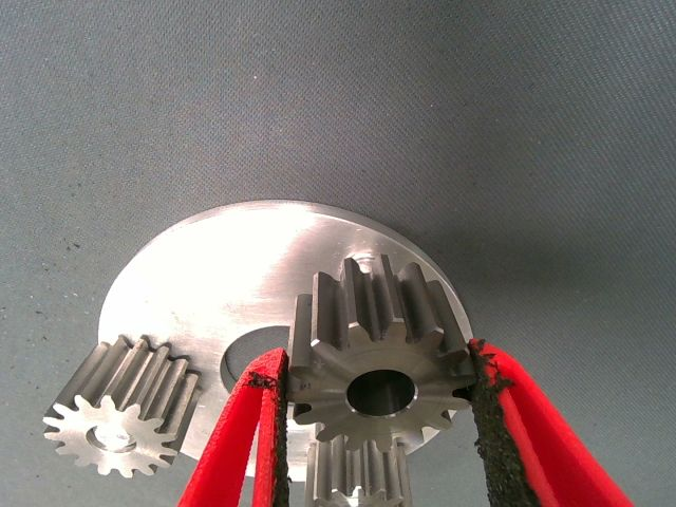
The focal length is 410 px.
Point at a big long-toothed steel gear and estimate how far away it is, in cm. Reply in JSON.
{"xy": [120, 414], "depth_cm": 12.2}
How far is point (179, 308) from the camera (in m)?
0.135
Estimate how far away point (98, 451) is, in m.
0.130
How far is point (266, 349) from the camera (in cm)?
15.0
